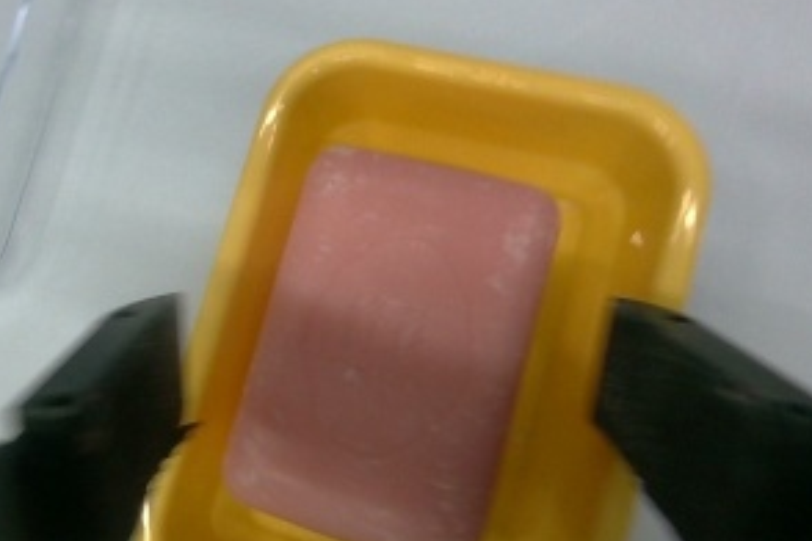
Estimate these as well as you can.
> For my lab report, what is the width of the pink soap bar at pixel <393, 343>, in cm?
5.0 cm wide.
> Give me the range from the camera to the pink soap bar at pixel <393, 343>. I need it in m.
Approximately 0.116 m.
